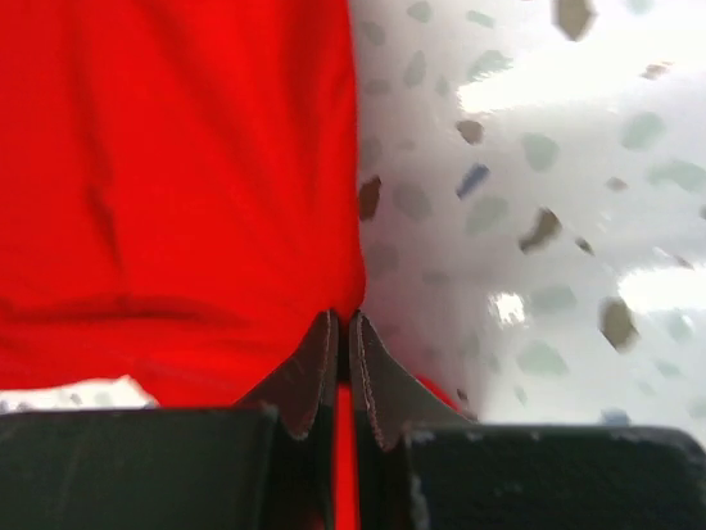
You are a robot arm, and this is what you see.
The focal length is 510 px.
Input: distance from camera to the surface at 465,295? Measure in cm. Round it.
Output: 22 centimetres from the camera.
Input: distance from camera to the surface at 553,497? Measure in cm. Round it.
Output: 3 centimetres from the camera.
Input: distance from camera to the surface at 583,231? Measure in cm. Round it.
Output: 20 centimetres from the camera.
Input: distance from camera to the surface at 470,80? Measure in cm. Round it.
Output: 20 centimetres from the camera.
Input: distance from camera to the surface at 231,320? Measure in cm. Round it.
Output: 25 centimetres from the camera.
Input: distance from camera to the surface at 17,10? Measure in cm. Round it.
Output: 26 centimetres from the camera.
